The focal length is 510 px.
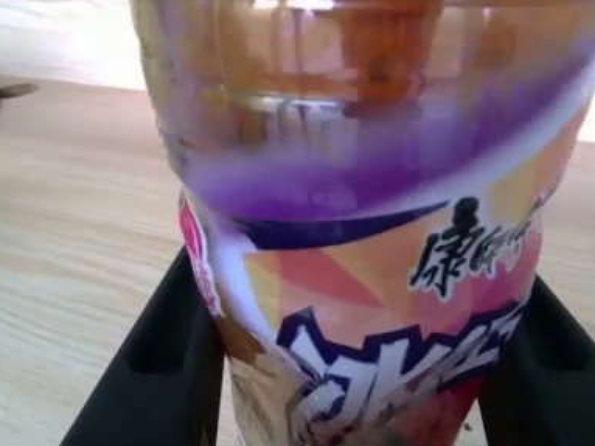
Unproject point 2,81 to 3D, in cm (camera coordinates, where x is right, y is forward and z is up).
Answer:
(-33.7, 59.9, 16.2)

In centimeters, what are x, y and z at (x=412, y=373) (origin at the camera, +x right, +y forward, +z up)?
(1.7, 7.6, -2.3)

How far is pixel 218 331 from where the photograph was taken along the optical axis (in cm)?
9.3

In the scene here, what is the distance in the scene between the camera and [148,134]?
43.7 cm

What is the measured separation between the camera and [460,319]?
7.3cm

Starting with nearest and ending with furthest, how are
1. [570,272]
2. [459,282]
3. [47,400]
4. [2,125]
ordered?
[459,282], [47,400], [570,272], [2,125]

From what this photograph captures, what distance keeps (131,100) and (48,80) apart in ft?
0.470

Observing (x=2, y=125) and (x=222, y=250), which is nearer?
(x=222, y=250)

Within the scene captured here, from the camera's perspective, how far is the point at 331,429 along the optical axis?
3.27 inches

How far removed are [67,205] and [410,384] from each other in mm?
323

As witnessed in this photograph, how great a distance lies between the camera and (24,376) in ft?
0.748

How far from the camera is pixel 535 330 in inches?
3.49

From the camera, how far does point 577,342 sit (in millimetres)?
83

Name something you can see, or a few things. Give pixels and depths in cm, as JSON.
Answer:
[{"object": "bottle", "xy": [372, 271], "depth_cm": 6.7}]

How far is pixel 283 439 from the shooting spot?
9.1 centimetres

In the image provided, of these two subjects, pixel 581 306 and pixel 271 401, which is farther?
pixel 581 306
